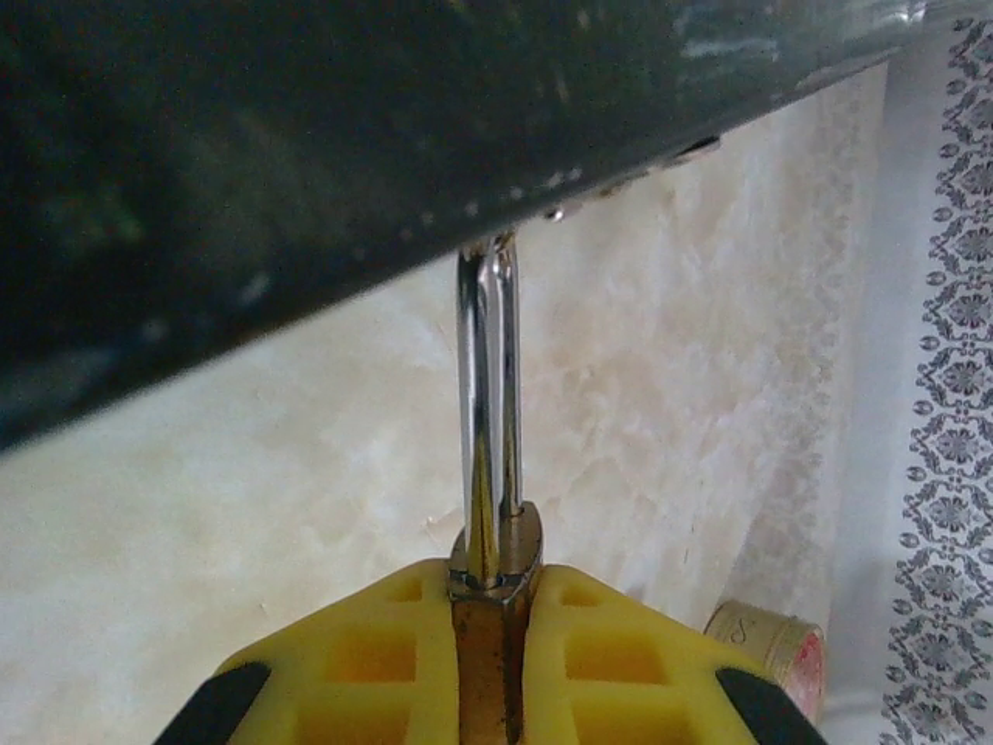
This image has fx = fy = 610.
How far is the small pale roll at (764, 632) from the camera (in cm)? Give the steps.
True span: about 6.4 cm
Opposite edges: (726, 601), (824, 682)
Span in the image = sqrt((824 - 726)^2 + (682 - 601)^2) = 127 px
Distance = focal length * true span / span in the image = 610 * 6.4 / 127 = 30.7 cm
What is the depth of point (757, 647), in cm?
28.0
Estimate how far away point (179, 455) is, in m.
0.104
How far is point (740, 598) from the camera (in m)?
0.335
